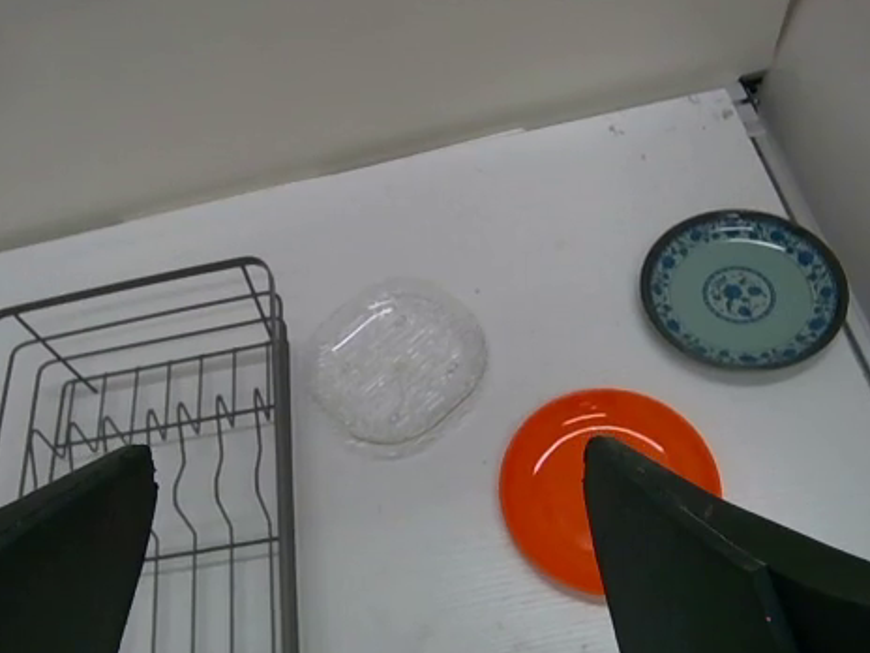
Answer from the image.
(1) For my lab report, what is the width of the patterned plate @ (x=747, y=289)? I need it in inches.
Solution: 5.9 in
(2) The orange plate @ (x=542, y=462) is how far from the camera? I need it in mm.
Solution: 551 mm
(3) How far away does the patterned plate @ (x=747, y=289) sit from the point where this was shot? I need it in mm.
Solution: 589 mm
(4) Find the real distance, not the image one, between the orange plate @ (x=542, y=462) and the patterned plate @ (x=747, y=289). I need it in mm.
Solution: 220 mm
